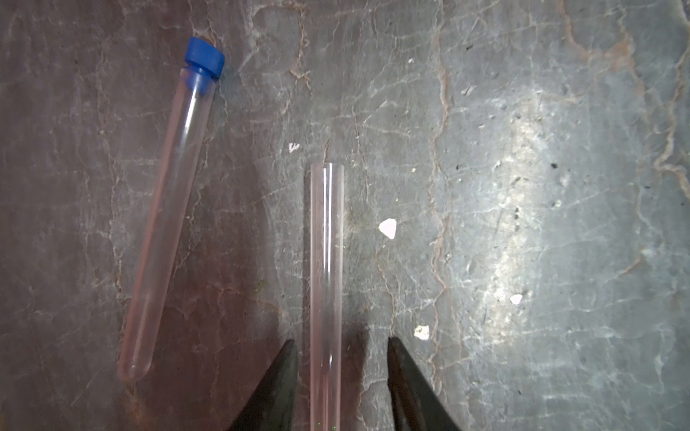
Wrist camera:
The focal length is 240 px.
Operator: With a gradient filter shading the upper part of the frame, which of the test tube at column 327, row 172 or the blue stopper receives heavier shading?
Robot: The blue stopper.
Operator: Should an alarm that triggers when the blue stopper is left of the gripper in the camera view stay silent?
Robot: No.
Operator: If you stood facing the lens, would the blue stopper be on your right compared to the test tube?
Robot: Yes.
